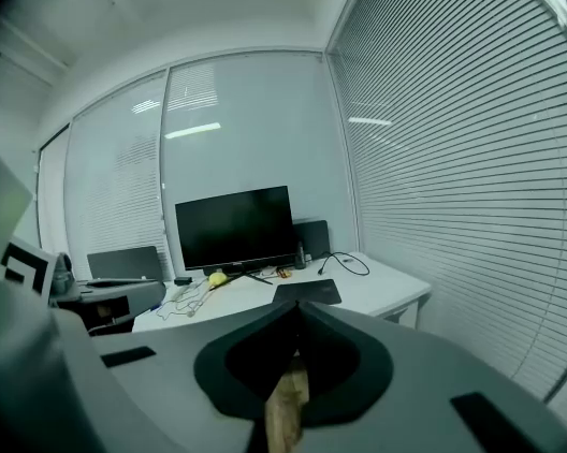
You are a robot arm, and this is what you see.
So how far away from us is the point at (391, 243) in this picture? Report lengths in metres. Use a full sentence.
The point at (391, 243) appears at a camera distance of 0.734 metres.

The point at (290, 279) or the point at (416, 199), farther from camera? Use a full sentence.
Out of the point at (290, 279) and the point at (416, 199), the one further from the camera is the point at (290, 279).

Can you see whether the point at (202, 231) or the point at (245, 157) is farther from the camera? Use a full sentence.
Of the point at (202, 231) and the point at (245, 157), the more remote from the camera is the point at (245, 157).

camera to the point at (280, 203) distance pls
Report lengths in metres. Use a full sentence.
The point at (280, 203) appears at a camera distance of 0.790 metres.

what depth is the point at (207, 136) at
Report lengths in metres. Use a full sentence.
The point at (207, 136) lies at roughly 0.924 metres from the camera.

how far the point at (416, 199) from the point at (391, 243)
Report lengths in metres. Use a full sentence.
Measured point to point, the point at (416, 199) and the point at (391, 243) are 0.283 metres apart.

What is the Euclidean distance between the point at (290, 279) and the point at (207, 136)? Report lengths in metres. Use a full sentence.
The distance of the point at (290, 279) from the point at (207, 136) is about 0.995 metres.

